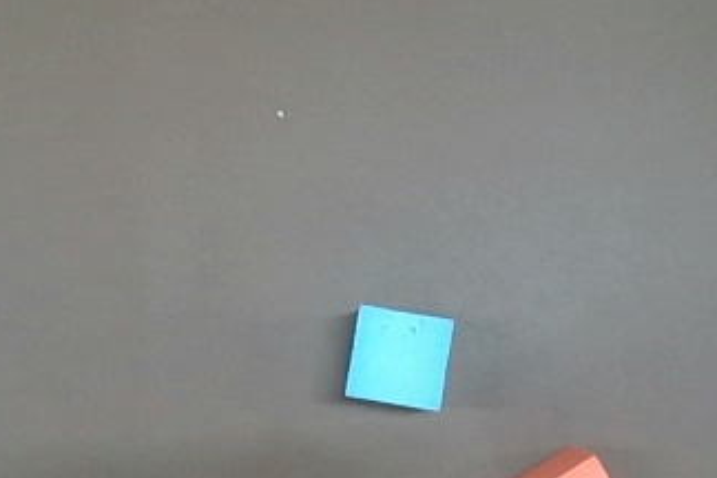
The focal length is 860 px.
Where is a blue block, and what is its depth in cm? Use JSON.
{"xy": [399, 366], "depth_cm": 54.3}
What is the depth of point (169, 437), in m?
0.60
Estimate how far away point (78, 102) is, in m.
0.60
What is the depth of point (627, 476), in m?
0.60
